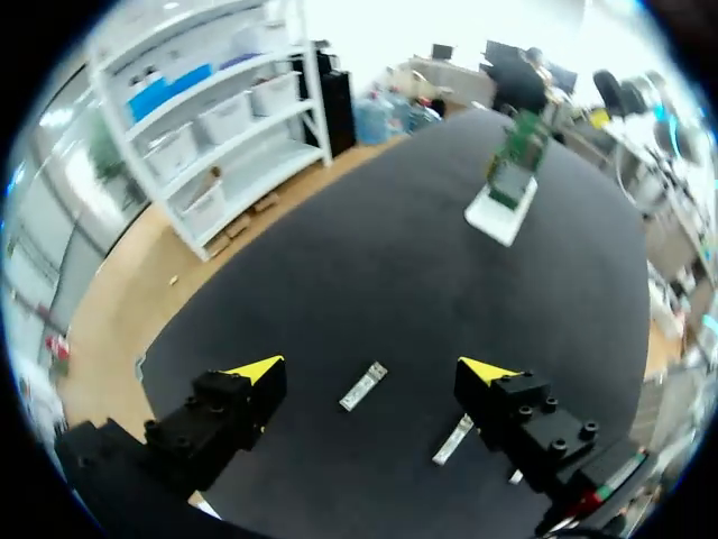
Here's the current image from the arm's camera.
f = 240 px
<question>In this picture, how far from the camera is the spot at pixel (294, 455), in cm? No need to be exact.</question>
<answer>~18 cm.</answer>
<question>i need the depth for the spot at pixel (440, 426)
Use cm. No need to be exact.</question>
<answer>~19 cm.</answer>
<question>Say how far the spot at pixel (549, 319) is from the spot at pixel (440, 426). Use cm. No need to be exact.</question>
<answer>~19 cm.</answer>
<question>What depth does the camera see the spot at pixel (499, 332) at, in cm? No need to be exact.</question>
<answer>~24 cm.</answer>
